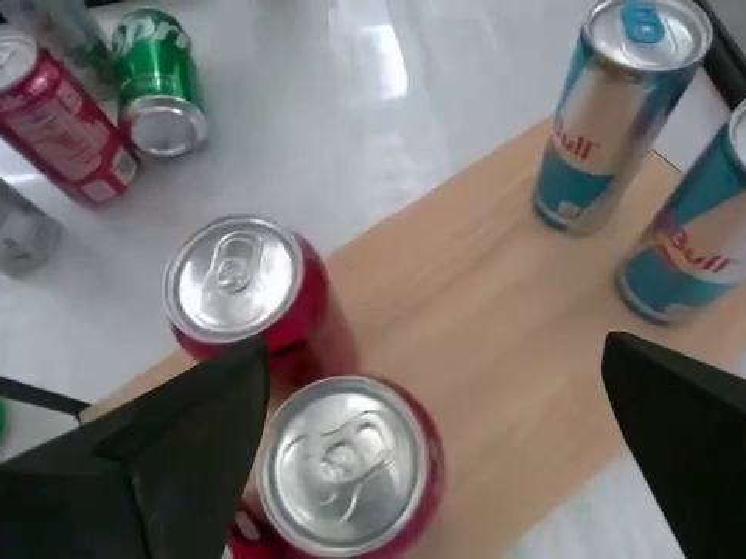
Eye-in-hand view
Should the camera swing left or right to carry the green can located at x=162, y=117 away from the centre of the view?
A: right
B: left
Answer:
A
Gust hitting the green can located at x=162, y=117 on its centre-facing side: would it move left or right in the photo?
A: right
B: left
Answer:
B
